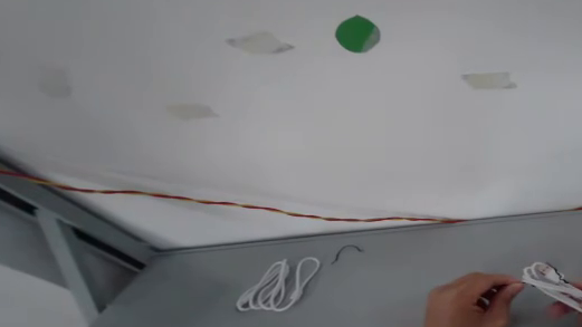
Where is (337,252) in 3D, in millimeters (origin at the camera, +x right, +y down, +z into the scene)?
(58, 174, 554)

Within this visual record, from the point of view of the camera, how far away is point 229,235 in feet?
2.177

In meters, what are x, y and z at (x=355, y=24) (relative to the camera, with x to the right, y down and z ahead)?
(0.056, -0.162, 0.353)

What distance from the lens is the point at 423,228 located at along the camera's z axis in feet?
1.718

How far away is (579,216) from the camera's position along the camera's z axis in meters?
0.396

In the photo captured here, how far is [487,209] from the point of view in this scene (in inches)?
18.55

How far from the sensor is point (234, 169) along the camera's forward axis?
0.603 metres

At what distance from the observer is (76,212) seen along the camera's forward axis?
0.705 m

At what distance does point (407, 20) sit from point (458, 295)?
1.351 ft

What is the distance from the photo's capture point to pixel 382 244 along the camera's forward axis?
20.79 inches

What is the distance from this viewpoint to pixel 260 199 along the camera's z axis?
1.964ft

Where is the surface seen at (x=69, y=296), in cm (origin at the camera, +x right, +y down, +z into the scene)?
(-30.2, 27.3, 72.4)

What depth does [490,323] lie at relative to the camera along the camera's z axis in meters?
0.262
